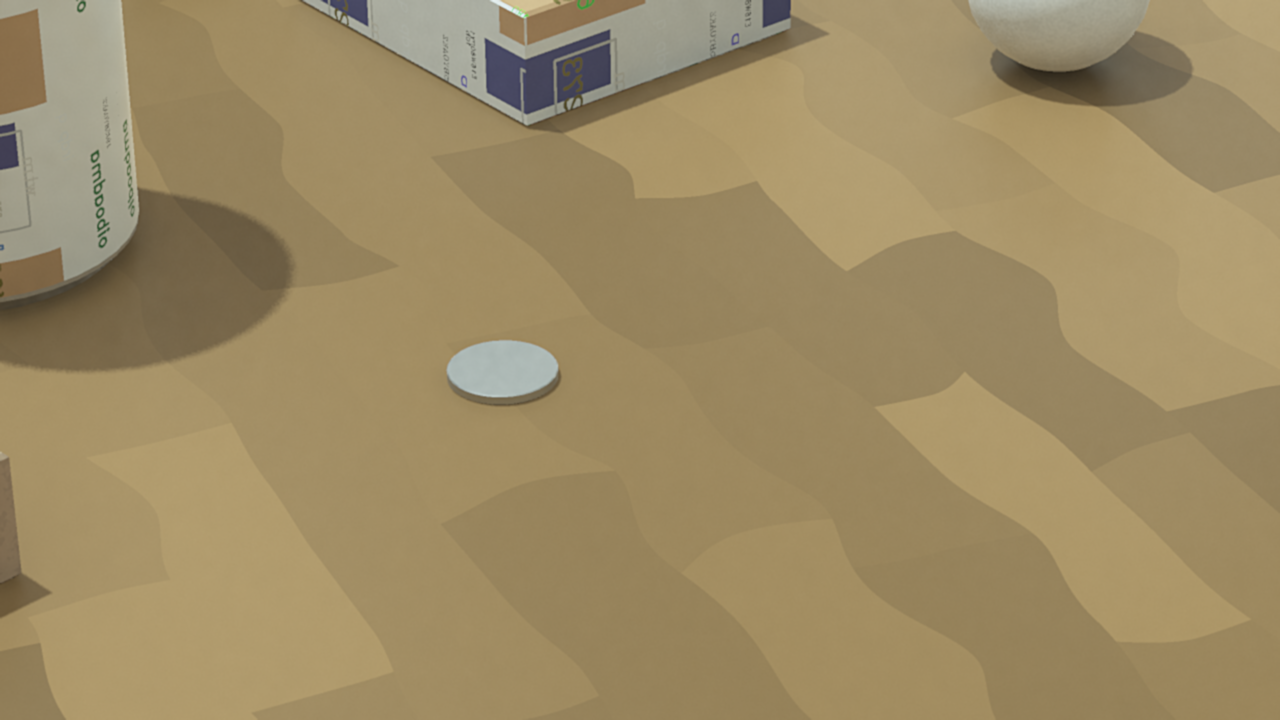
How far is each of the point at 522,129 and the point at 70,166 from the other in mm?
112

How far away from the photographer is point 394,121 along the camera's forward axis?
2.648 ft

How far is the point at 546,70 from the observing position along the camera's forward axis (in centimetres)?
80.1

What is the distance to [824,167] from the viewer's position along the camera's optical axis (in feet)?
2.58

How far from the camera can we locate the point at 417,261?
754mm

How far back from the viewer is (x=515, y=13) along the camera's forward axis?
793 millimetres

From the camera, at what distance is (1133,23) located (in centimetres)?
81.1

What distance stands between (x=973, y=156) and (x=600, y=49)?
0.08 metres

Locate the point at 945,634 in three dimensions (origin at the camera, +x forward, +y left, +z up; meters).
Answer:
(0.640, -0.051, -0.046)

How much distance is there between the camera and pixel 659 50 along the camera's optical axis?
2.689 ft

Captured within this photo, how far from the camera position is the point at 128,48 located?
0.84 metres

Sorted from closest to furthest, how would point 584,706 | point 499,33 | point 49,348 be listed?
point 584,706
point 49,348
point 499,33

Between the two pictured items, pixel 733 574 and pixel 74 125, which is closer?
pixel 733 574

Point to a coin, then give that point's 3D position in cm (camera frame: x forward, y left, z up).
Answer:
(502, 372), at (71.2, 2.5, -0.2)

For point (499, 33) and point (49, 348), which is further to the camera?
point (499, 33)

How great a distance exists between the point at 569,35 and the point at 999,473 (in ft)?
0.55

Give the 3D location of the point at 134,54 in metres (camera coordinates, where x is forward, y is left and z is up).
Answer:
(0.837, 0.110, 0.067)

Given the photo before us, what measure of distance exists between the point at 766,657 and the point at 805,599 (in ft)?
0.06
